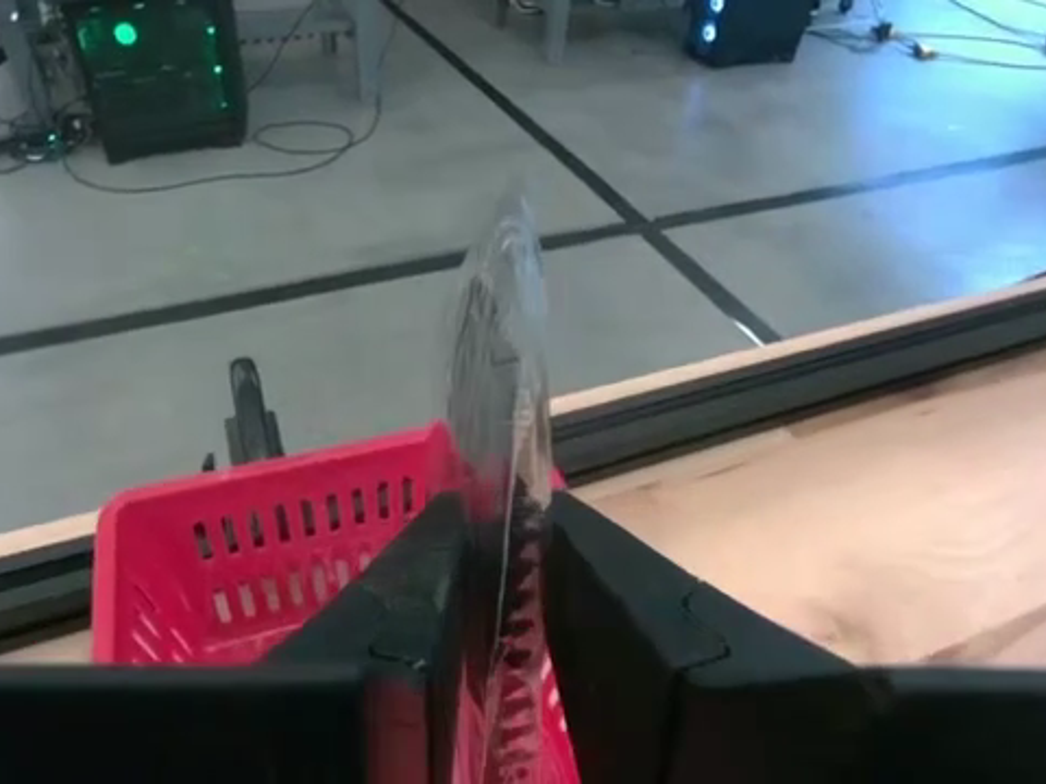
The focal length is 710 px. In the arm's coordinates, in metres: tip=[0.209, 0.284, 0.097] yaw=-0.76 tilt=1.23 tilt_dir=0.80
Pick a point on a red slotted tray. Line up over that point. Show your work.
Red slotted tray: pixel (269, 543)
Spot straight below the gripper: (512, 521)
Gap right in the image ≈ -0.056 m
Gap up in the image ≈ 0.049 m (measured parallel to the ground, though from here the point appears below the landing spot)
Image right, in the arm's axes = (cos(yaw), sin(yaw)) = (cos(-0.76), sin(-0.76)) = (0.725, -0.689)
Image up, in the arm's axes = (-sin(yaw), cos(yaw)) = (0.689, 0.725)
Move = gap right × image right + gap up × image up = -0.056 × (0.725, -0.689) + 0.049 × (0.689, 0.725) = (-0.007, 0.074) m
Target = tip + move = (0.209, 0.284) + (-0.007, 0.074) = (0.202, 0.358) m
Length of the move = √((-0.007)² + 0.074²) = 0.074 m
Lined up to begin with (within 0.02 m)? 0.074 ≥ 0.02, so no
